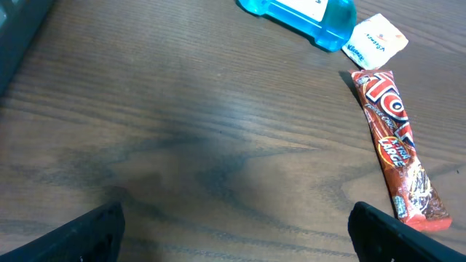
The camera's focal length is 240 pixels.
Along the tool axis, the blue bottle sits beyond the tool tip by 20.7 cm.
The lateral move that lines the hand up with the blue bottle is 9.3 cm to the right.
